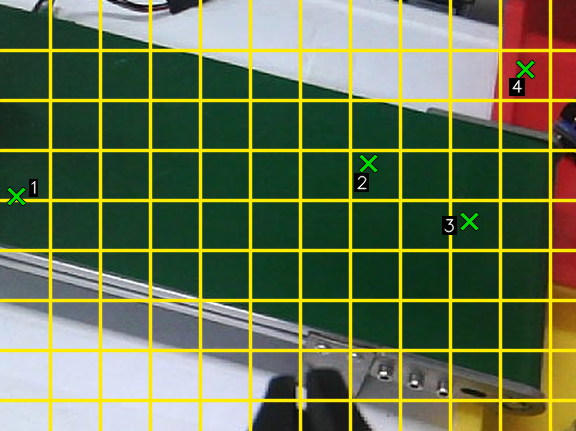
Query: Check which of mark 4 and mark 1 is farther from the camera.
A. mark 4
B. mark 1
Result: A.
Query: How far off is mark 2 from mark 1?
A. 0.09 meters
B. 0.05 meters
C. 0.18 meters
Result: C.
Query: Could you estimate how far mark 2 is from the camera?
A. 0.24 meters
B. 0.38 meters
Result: B.
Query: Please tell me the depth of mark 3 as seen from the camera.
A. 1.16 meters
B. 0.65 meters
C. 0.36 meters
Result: C.
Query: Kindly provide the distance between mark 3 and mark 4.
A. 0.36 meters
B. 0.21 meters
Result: B.
